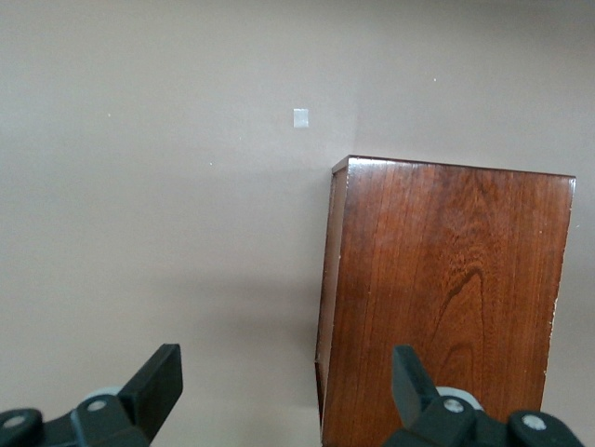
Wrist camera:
Fingertips: closer than 20 cm to the block?
Answer:
Nope.
